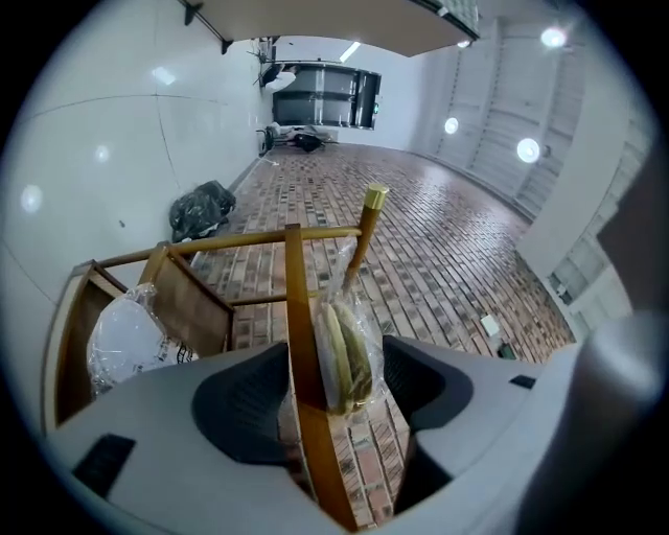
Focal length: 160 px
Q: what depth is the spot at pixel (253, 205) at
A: 1.039 metres
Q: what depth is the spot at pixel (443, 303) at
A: 0.593 metres
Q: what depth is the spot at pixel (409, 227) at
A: 0.982 metres
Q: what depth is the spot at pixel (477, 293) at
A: 0.638 metres
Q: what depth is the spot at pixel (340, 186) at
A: 1.377 metres
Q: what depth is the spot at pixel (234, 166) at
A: 1.398 metres
